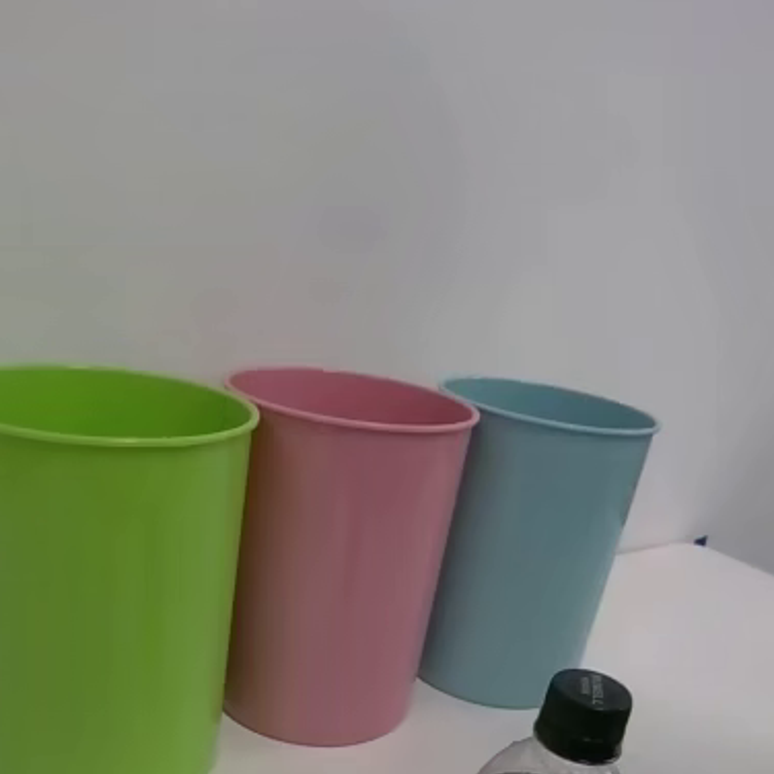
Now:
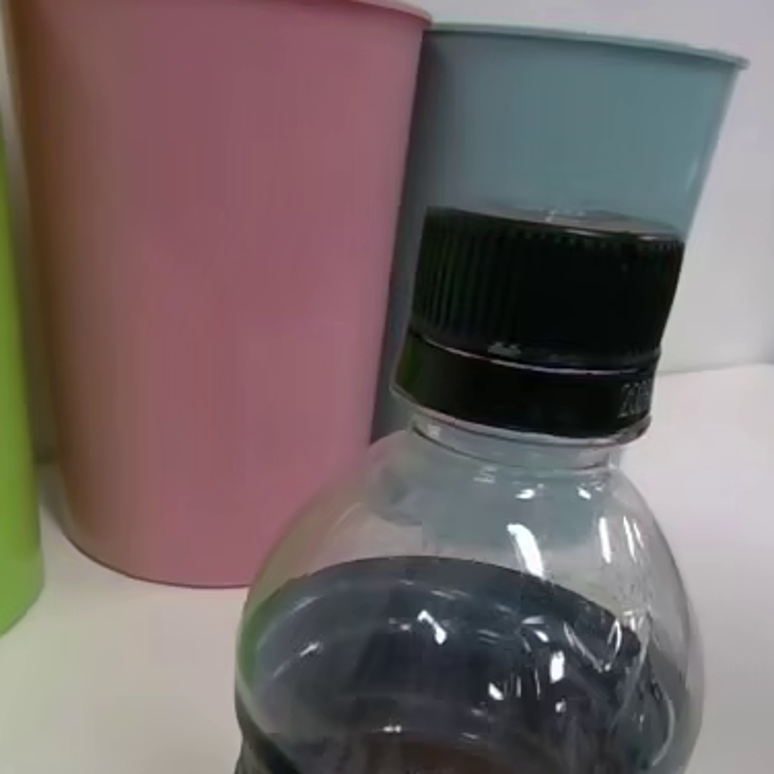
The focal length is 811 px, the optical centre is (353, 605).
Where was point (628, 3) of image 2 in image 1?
[583, 334]
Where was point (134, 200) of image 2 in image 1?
[313, 528]
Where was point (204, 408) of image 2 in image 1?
[337, 638]
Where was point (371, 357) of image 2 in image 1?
[432, 597]
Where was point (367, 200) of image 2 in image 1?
[440, 518]
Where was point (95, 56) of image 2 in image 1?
[303, 459]
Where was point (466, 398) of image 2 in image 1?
[564, 748]
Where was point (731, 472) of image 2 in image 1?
[661, 646]
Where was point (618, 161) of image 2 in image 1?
[586, 488]
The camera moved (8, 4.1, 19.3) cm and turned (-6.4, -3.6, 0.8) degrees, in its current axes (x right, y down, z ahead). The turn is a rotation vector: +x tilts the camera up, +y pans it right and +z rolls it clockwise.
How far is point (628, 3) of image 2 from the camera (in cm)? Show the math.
Same point in image 1: (583, 334)
Lens distortion: too large to triangulate
Estimated depth ~ 48.8 cm
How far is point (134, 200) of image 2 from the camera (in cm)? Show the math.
Same point in image 1: (313, 528)
Lens distortion: small
Without the rotation = (313, 528) rotated by (6.4, 3.6, -0.8) degrees = (362, 436)
Shift in y = 436 - 200 = 236 px
Pixels from centre = 436 - 605 = -169 px
Depth = (focal length * move down - pixels from centre * move ahead) / shift = (811 * 4.1 - (-169) * 19.3) / 236 = (3325.1 - (-3261.7)) / 236 = 6586.8 / 236 = 27.9 cm
